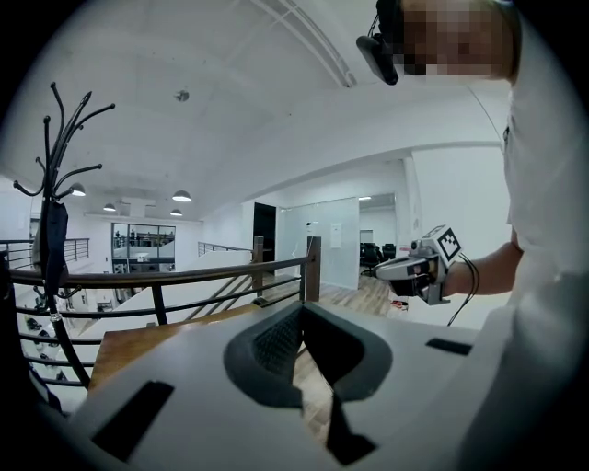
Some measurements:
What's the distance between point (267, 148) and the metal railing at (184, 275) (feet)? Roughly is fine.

9 ft

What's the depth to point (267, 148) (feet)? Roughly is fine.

8 ft

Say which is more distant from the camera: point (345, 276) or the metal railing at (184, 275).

point (345, 276)

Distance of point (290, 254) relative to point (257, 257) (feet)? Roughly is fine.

7 ft

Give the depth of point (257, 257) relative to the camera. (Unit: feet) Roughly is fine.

9 ft

